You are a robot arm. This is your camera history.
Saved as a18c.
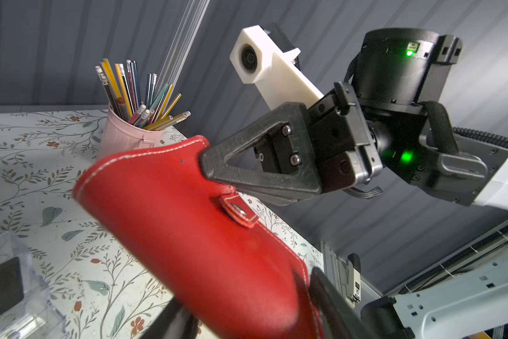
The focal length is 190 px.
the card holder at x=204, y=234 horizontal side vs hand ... Left.
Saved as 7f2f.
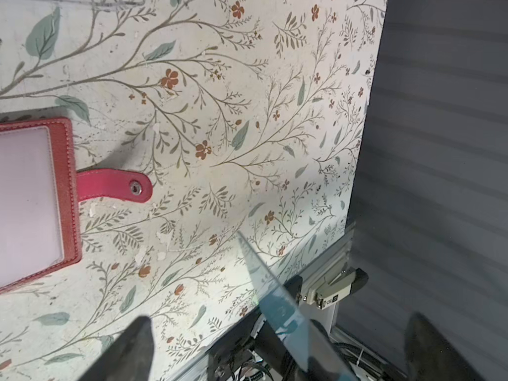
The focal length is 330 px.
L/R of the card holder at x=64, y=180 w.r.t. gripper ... Left.
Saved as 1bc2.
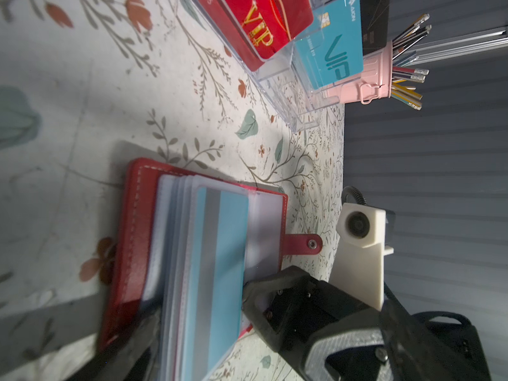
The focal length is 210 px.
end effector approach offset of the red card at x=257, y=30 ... 10.8 cm.
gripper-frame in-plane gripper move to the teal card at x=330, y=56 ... 5.8 cm right and 10.4 cm up.
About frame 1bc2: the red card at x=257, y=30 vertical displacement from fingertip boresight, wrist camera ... 11.3 cm up.
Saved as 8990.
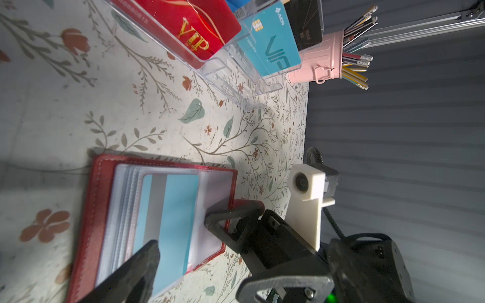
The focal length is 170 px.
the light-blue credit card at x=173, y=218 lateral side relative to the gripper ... Left.
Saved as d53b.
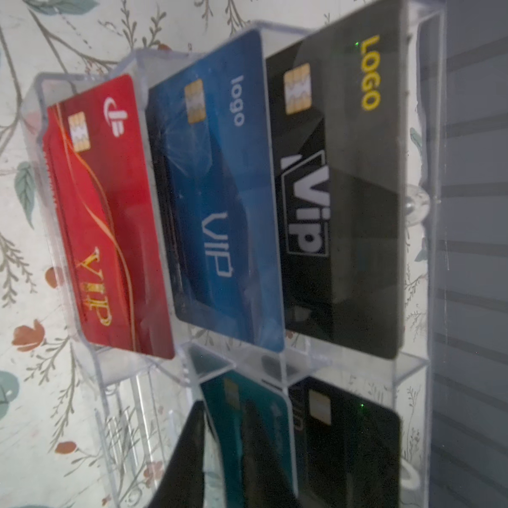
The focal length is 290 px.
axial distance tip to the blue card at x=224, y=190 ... 2.8 cm.
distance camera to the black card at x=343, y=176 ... 8.1 cm.
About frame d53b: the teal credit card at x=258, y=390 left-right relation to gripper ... Right.
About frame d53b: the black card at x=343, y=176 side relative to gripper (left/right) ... Right.
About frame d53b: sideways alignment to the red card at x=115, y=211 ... 3.5 cm left.
